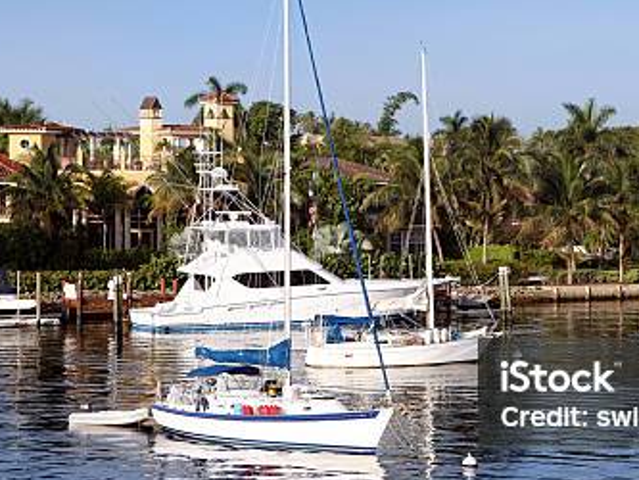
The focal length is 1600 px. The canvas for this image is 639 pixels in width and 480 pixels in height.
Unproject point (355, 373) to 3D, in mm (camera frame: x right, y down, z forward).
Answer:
(1477, 5404, 64540)

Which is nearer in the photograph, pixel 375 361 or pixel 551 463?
pixel 551 463

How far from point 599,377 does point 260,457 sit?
77.9 ft

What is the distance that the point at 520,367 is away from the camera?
2667 inches

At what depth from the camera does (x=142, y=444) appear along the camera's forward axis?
47.7 meters

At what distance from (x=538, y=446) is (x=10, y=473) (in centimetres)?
1506

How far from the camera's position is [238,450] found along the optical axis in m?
45.7

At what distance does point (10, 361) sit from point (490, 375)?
22.6 m

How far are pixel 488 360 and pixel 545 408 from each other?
1465 centimetres

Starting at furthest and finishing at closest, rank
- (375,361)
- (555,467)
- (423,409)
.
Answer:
(375,361)
(423,409)
(555,467)

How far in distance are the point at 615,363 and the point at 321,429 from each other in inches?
1128

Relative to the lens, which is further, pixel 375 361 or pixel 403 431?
pixel 375 361

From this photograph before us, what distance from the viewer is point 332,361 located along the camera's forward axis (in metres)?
65.1

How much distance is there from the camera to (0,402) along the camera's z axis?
5862 centimetres

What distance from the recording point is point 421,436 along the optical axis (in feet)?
158

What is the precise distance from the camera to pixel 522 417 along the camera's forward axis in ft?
172

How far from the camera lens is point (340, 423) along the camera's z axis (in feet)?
143

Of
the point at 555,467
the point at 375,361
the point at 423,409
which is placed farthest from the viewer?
the point at 375,361

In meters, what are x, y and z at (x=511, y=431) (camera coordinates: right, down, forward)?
(5.95, 5.92, 49.25)

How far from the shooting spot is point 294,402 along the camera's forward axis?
4474cm

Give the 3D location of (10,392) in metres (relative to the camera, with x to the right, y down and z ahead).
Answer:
(-11.82, 5.85, 61.44)

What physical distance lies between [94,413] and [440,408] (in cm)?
1178

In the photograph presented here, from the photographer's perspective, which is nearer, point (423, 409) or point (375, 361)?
point (423, 409)
